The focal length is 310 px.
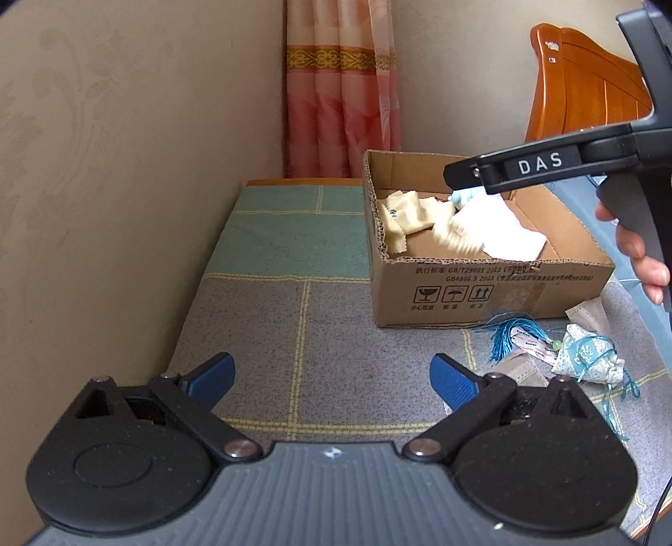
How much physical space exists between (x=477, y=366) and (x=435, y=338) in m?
0.045

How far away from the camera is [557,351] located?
24.0 cm

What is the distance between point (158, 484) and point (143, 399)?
0.042 metres

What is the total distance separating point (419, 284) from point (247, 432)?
0.168 meters

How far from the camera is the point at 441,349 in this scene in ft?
0.831

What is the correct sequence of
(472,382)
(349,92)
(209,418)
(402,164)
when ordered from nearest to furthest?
(209,418)
(472,382)
(402,164)
(349,92)

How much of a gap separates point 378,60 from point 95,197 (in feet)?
2.545

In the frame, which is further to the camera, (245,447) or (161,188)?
(161,188)

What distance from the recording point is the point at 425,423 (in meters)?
0.207

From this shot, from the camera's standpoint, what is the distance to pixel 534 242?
32.5 cm

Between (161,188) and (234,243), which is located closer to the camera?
(161,188)

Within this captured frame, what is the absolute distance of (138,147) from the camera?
19.8 centimetres

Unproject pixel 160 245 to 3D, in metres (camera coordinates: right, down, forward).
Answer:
(-0.154, -0.034, 0.250)

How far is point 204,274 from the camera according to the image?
12.64 inches

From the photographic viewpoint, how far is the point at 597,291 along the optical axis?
0.234m

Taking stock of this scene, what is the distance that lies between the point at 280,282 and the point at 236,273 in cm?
5.1

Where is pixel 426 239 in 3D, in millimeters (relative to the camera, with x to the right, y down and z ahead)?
(103, -48, 332)

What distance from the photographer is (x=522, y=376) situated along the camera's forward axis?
0.652ft

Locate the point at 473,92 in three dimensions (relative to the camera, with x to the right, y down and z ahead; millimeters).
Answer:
(562, -759, 987)

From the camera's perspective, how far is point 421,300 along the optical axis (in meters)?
0.243

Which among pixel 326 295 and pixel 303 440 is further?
pixel 326 295

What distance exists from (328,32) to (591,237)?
28.63 inches

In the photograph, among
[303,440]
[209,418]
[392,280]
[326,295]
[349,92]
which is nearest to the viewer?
[209,418]
